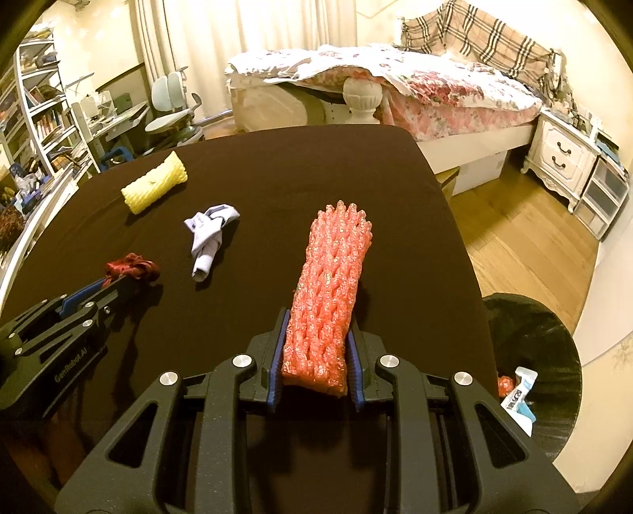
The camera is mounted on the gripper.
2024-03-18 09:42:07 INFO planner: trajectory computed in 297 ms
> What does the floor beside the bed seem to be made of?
Wood or wood-look planks
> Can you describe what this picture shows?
A gripper holds a bumpy pinkish-red block over a dark tabletop with a few other small items on it, with a bed, shelves and a desk chair in the background.
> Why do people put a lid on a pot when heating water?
A lid keeps heat and steam in, so the water boils sooner.
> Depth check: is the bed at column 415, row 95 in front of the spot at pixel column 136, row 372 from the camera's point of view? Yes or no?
no
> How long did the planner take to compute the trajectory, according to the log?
The planner took 297 ms to compute the trajectory.
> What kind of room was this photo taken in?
A bedroom
